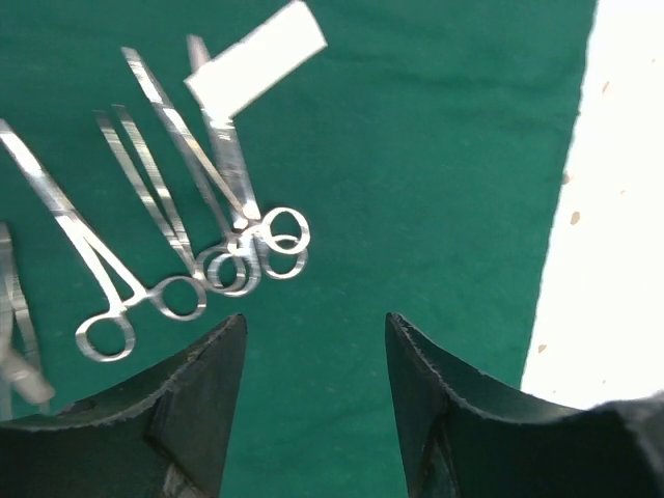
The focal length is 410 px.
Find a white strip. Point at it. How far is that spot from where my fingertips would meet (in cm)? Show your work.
Where the fingertips would meet: pixel (316, 319), depth ≈ 14.8 cm
White strip: pixel (226, 83), depth ≈ 19.9 cm
Ahead = object depth - fingertip depth = 19.9 - 14.8 = 5.1 cm
Right of the fingertips ≈ -4.7 cm
Down from the fingertips ≈ -10.8 cm
Total distance = sqrt(ahead^2 + right^2 + down^2) = sqrt(5.1^2 + (-4.7)^2 + (-10.8)^2) = 12.8 cm
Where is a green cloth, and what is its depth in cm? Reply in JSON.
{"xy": [416, 140], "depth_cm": 25.4}
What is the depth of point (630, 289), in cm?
42.5
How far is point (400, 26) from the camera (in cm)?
22.7
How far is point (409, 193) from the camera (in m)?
0.26
